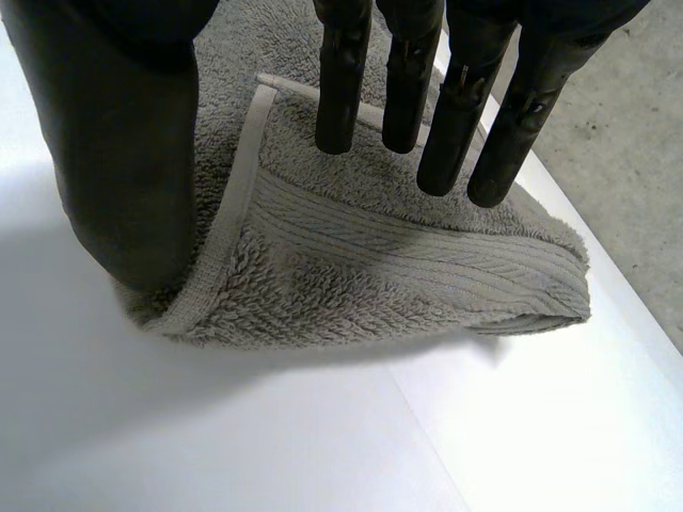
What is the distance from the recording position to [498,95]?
24.33 inches

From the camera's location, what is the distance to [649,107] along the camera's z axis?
521 millimetres

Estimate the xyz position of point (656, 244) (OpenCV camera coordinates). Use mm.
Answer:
(416, -10, 542)

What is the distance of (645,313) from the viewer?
525 mm

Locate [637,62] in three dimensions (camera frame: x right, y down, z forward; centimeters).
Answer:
(37.5, -23.8, 52.1)

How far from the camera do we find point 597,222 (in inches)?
22.76

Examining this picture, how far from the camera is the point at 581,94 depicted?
562 millimetres

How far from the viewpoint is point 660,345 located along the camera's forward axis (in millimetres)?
482

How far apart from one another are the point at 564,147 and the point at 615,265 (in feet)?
0.581

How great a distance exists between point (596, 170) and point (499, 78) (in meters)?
0.190

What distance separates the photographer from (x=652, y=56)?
51.1 cm

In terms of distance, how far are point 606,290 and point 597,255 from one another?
90 mm

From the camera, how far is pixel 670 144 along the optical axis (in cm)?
51.6

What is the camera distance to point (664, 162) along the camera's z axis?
52.3 cm

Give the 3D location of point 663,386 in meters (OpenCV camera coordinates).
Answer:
(0.307, 0.127, 0.393)
